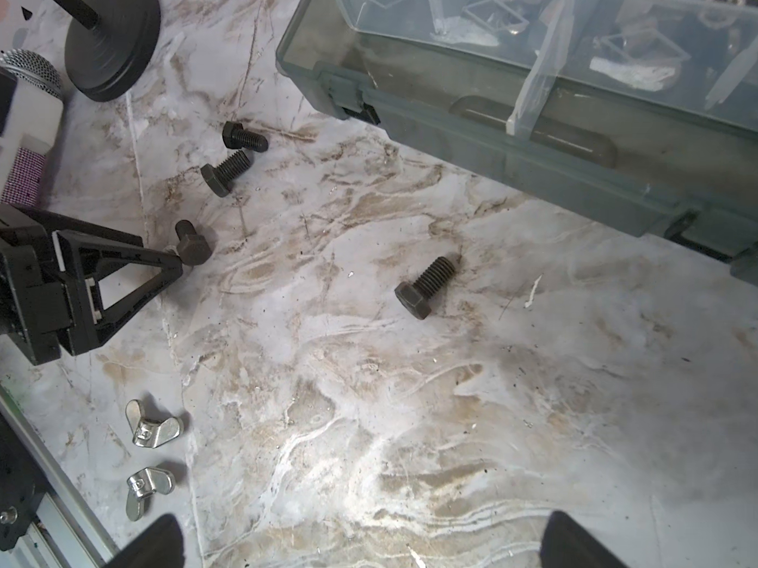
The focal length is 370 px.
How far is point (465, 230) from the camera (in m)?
0.219
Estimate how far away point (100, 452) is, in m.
0.307
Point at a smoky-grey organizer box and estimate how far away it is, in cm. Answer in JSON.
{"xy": [721, 157], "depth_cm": 17.7}
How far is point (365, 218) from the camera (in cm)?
24.3
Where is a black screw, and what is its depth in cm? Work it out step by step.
Location: (412, 293)
Edge pixels: (405, 307), (451, 262)
Size in pixels = √((451 - 405)² + (307 - 262)²) = 64 px
Actual size ≈ 3.6 cm
Distance = focal length × actual size / size in pixels = 370 × 3.6 / 64 = 20.8 cm
